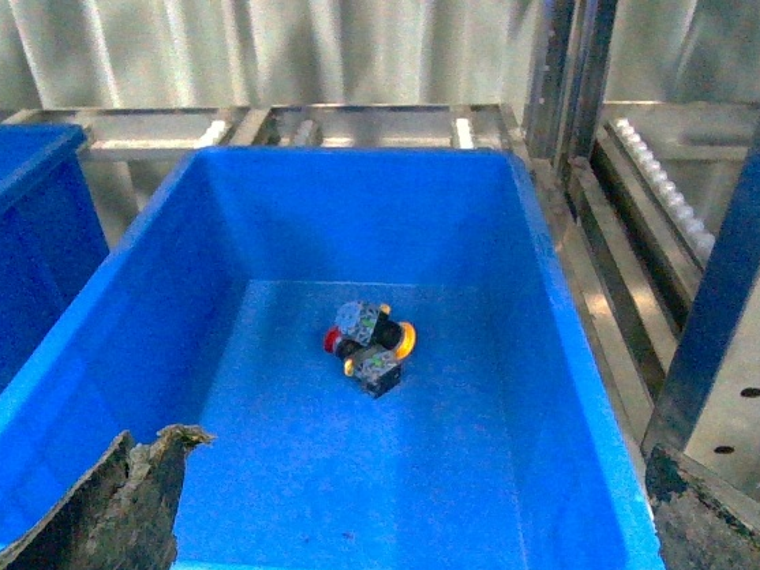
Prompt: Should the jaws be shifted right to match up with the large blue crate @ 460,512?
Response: Yes.

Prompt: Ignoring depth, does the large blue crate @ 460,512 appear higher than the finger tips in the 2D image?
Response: No.

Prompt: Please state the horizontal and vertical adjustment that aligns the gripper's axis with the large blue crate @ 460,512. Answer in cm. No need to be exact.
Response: You'd move 6 cm to the right and 27 cm down.

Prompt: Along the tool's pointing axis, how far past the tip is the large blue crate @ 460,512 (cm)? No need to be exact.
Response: The large blue crate @ 460,512: 23 cm.

